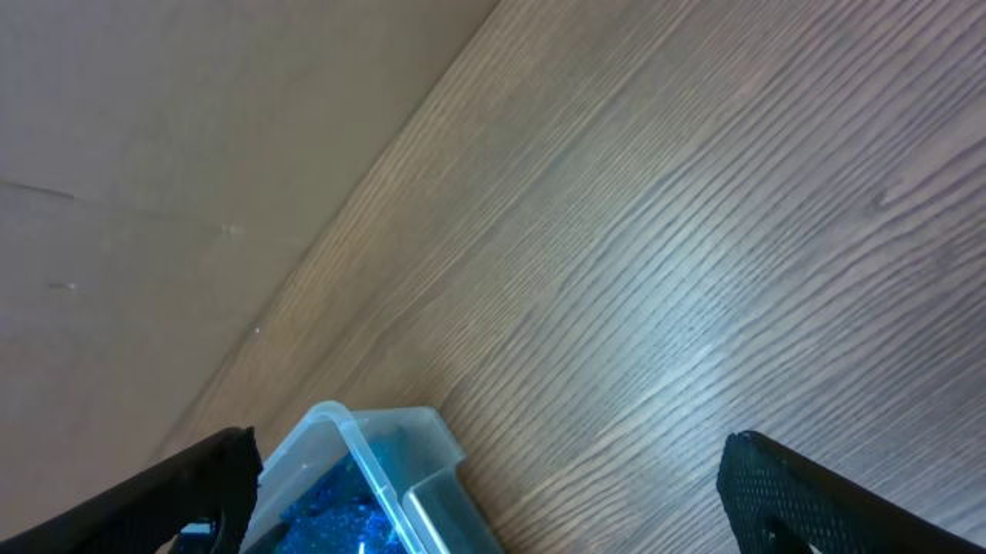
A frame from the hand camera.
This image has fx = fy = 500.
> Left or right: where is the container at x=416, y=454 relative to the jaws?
left
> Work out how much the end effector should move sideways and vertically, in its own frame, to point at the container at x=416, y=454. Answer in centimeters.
left by 6.6 cm, down by 25.8 cm
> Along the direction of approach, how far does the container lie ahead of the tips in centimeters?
26.5 cm
